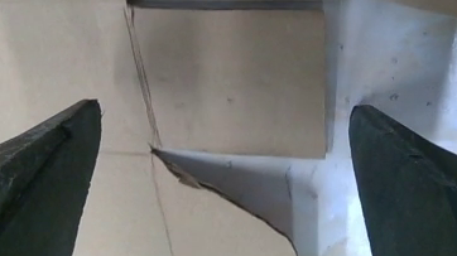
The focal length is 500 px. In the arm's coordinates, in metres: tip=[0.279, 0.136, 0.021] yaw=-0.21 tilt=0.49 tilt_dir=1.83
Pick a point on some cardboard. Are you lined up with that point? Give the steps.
Cardboard: at (234, 76)
Spot straight below the gripper: (229, 101)
Gap right in the picture: about 0.001 m
Gap up in the picture: about 0.009 m
Picture right, in the arm's axes = (cos(yaw), sin(yaw)) = (cos(-0.21), sin(-0.21)) = (0.978, -0.208)
Picture up, in the arm's axes = (-sin(yaw), cos(yaw)) = (0.208, 0.978)
Move = gap right * picture right + gap up * picture up = 0.001 * (0.978, -0.208) + 0.009 * (0.208, 0.978) = (0.003, 0.009) m
Target = tip + move = (0.279, 0.136) + (0.003, 0.009) = (0.282, 0.145) m
Distance to move = sqrt(0.003^2 + 0.009^2) = 0.009 m
Lined up (within 0.02 m)? 0.009 < 0.02, so yes
